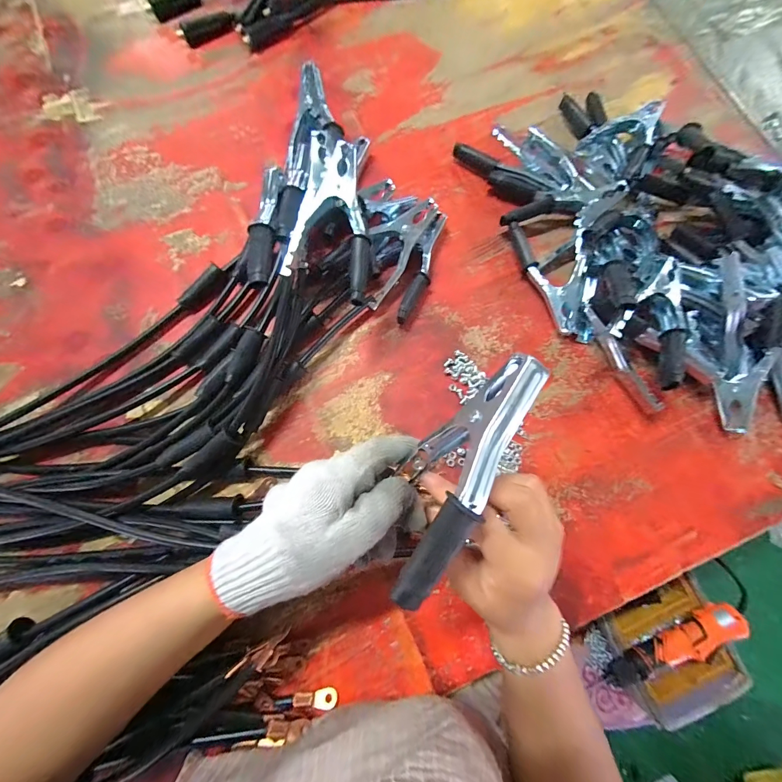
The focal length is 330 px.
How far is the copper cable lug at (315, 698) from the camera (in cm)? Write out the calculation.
Endpoints: (292, 706), (338, 696)
Physical span ≈ 4.1 cm
Span in pixels = √((338 − 292)² + (706 − 696)²) = 47 px
Distance from the camera = focal length × physical span / span in pixels = 330 × 4.1 / 47 = 28.8 cm
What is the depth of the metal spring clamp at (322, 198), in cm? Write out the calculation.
Endpoints: (322, 131), (288, 278)
Physical span ≈ 14.2 cm
Span in pixels = √((322 − 288)² + (278 − 131)²) = 151 px
Distance from the camera = focal length × physical span / span in pixels = 330 × 14.2 / 151 = 31.0 cm
